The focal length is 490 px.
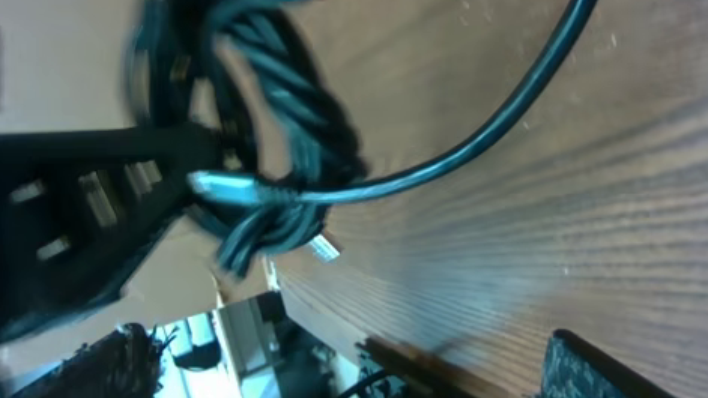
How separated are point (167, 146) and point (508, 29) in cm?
18.6

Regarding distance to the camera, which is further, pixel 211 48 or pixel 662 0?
pixel 662 0

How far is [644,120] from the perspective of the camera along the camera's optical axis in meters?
0.21

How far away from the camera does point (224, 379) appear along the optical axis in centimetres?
379.6

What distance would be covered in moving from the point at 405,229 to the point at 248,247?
0.27m

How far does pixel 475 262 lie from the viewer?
347 millimetres

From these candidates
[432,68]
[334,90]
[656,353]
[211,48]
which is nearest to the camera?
[211,48]

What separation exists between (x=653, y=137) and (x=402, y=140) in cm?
20.5

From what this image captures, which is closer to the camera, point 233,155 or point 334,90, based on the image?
point 233,155

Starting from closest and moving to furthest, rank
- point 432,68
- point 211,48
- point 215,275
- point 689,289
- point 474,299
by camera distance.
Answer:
point 211,48, point 689,289, point 432,68, point 474,299, point 215,275

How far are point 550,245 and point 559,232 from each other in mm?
12

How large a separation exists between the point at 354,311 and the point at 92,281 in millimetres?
466

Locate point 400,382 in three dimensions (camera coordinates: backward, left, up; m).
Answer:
(-0.451, -0.042, -0.166)

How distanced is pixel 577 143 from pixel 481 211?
9.6 cm

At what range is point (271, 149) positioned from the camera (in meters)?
0.61

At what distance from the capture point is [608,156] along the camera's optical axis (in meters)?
0.23

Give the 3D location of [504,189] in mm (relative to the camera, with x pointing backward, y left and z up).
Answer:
(-298, -92, 6)

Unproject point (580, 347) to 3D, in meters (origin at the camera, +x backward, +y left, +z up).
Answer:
(-0.084, -0.039, -0.025)

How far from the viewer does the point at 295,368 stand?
397.8 centimetres

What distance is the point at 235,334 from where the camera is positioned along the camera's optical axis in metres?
3.82

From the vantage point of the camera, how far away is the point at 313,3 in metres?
0.46

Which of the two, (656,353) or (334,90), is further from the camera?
(334,90)

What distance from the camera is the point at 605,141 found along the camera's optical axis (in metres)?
0.23
